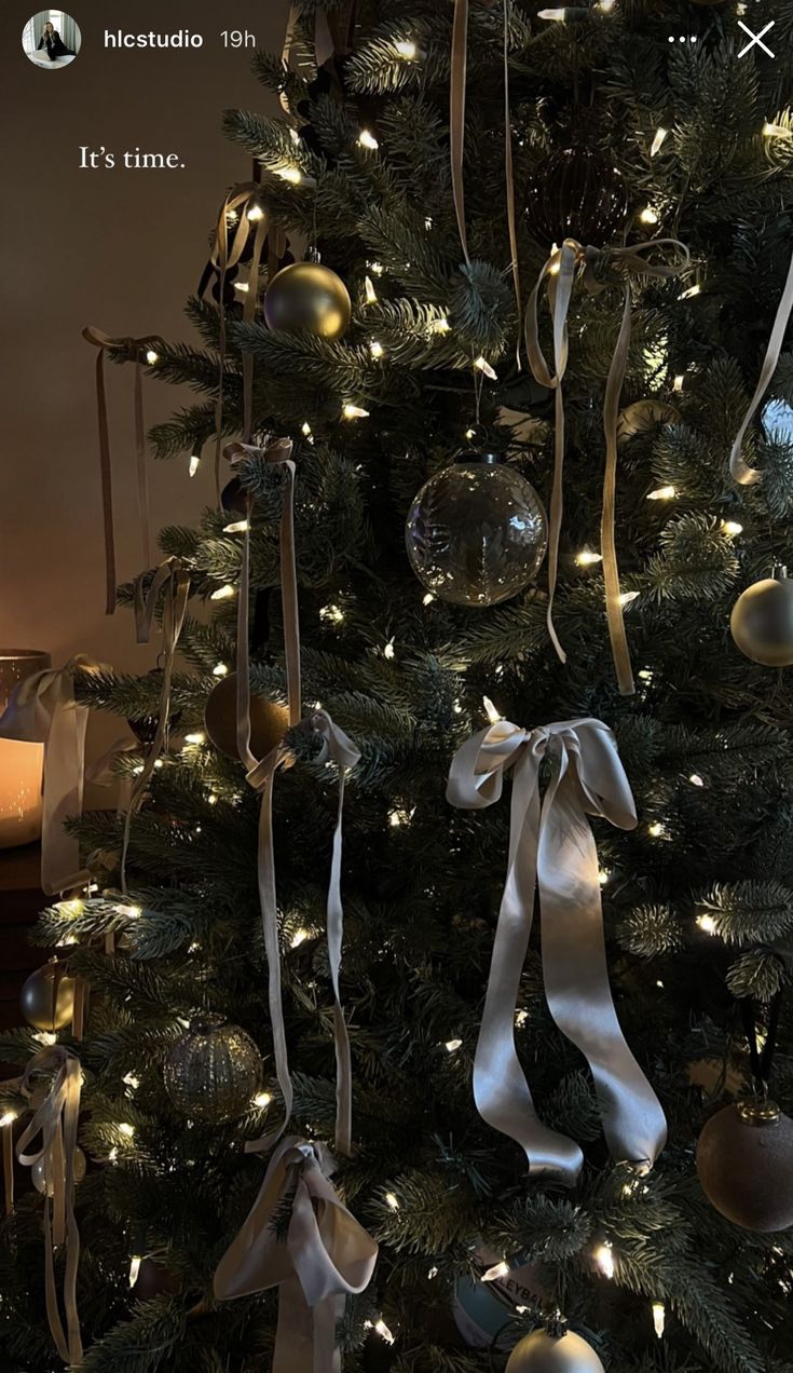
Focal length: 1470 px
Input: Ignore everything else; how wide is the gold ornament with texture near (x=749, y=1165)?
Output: 7.3 cm
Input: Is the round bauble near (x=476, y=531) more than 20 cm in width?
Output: no
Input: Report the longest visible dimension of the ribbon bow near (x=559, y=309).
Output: 24.9 cm
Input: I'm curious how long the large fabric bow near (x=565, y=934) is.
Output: 24.8 cm
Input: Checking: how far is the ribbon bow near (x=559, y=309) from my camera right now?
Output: 81.4 cm
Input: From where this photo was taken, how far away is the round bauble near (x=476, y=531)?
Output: 83.0 cm
